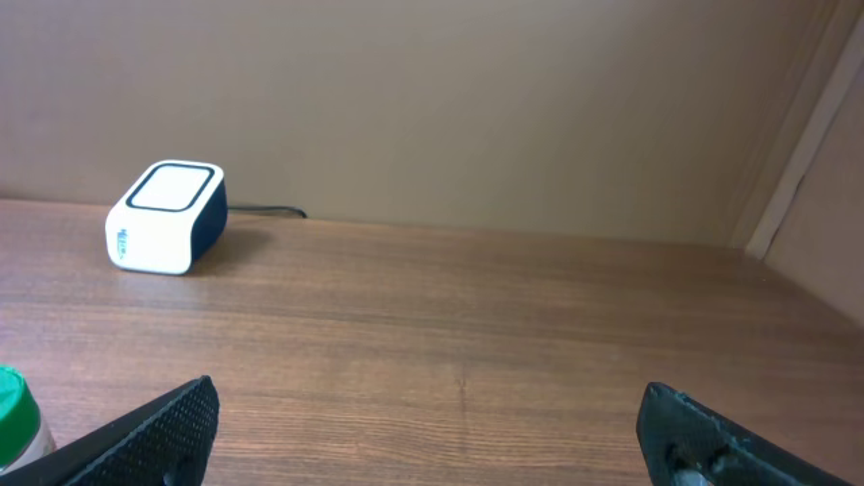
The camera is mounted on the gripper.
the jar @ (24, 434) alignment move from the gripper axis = left 19.0 cm, down 9.6 cm
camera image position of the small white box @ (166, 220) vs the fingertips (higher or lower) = higher
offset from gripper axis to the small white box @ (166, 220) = left 27.0 cm, down 9.5 cm
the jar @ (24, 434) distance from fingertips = 22.6 cm
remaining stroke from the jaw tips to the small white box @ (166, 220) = 34.0 cm
